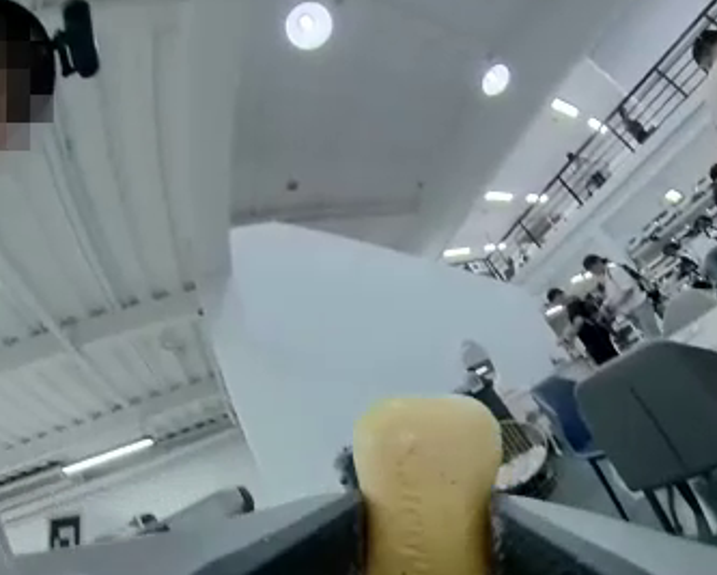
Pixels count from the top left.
(1) please estimate depth for the surface at 681,397
Solution: 0.5 meters
(2) please estimate depth for the surface at 367,365
Solution: 2.8 meters
(3) please estimate depth for the surface at 158,281
Solution: 2.2 meters
(4) please estimate depth for the surface at 341,373
Solution: 2.7 meters
(5) please estimate depth for the surface at 444,143
Solution: 6.5 meters
